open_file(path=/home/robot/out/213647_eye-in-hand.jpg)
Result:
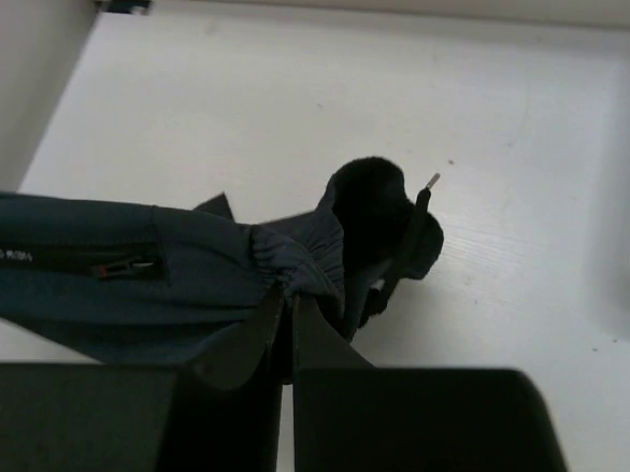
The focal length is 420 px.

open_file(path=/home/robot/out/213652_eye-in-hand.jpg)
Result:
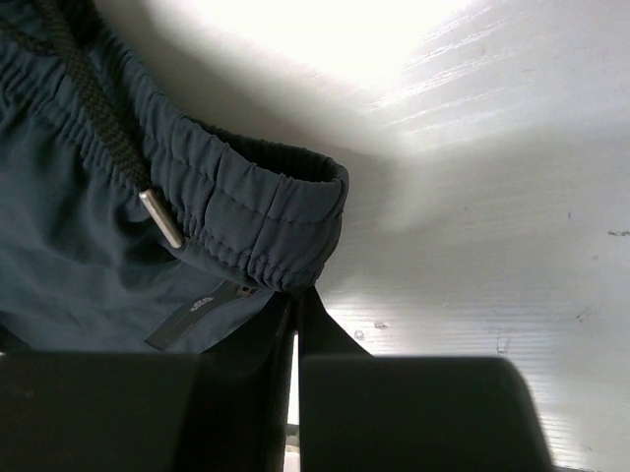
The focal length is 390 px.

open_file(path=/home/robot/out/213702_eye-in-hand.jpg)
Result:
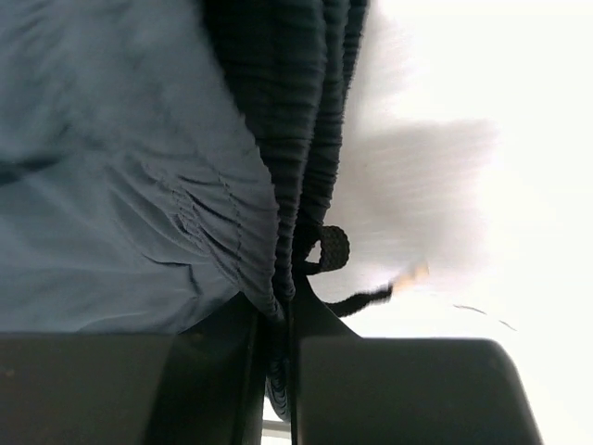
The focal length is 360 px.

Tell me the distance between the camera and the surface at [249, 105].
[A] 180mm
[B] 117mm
B
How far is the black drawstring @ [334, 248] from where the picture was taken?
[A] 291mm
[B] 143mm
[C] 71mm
B
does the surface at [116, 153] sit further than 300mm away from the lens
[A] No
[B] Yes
A
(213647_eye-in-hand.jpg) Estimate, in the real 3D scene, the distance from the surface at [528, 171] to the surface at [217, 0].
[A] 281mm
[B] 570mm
B
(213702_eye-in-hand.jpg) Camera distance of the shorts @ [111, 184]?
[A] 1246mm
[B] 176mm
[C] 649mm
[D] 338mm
B
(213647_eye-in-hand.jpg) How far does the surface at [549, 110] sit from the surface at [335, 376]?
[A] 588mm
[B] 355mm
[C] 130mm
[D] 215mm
A
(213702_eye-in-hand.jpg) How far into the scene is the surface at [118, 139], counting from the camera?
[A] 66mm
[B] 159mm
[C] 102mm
B
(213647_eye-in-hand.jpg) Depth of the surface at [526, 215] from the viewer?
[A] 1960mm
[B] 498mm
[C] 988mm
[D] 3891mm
B
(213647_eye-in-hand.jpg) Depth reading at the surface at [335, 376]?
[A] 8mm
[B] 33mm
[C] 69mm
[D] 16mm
B
